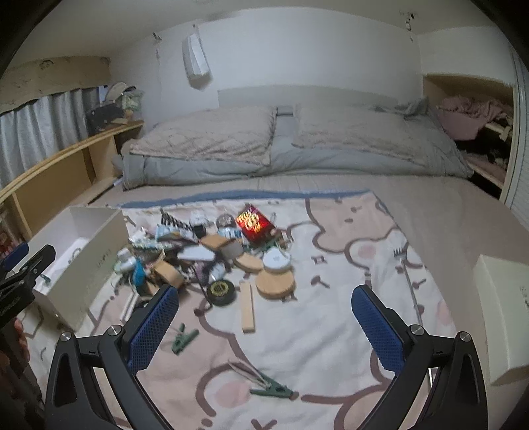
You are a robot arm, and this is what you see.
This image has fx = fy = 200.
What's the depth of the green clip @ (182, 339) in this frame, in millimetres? It's roughly 247 millimetres from the lens.
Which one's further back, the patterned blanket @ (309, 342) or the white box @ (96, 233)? That would be the white box.
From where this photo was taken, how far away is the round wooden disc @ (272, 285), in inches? Depth: 12.9 inches.
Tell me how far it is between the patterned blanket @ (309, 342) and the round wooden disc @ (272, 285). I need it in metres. Around 0.115 metres.
